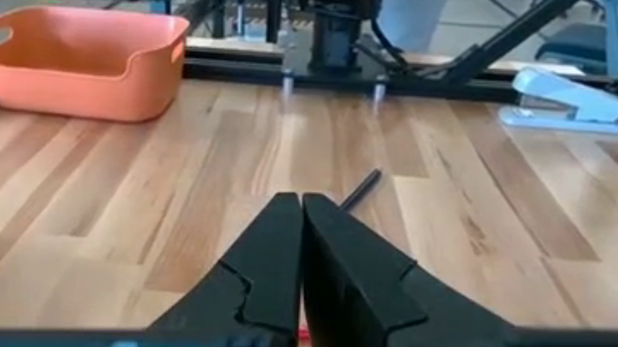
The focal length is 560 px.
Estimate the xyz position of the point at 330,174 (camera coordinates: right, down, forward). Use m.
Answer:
(0.018, 0.000, 0.490)

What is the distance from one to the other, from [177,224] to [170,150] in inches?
4.71

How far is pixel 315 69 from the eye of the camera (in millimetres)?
665

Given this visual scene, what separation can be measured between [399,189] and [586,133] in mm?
269

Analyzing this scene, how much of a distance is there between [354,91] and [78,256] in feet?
1.308

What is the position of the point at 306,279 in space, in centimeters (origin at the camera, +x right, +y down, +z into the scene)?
(-0.1, 1.7, 9.2)

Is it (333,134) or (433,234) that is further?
(333,134)

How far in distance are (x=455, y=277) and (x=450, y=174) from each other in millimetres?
148

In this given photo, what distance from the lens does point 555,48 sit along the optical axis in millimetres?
2264

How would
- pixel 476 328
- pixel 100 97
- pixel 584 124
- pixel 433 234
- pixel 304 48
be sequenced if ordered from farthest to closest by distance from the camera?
pixel 304 48 > pixel 584 124 > pixel 100 97 > pixel 433 234 > pixel 476 328

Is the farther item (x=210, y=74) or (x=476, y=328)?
(x=210, y=74)

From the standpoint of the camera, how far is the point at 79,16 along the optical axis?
0.613 m

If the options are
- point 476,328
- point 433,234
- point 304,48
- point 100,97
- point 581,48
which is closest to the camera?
point 476,328

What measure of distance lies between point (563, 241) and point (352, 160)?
181mm

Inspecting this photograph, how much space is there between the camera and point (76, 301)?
0.323m

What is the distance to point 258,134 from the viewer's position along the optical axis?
0.549 meters

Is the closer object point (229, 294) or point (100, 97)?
point (229, 294)

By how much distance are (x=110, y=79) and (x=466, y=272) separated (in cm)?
35.1

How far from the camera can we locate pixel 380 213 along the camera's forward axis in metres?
0.441

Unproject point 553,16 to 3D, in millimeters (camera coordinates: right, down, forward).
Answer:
(271, -176, 629)

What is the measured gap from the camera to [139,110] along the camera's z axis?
53.3 centimetres

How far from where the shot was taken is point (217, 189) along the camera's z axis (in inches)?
17.66

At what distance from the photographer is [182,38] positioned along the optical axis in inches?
22.22
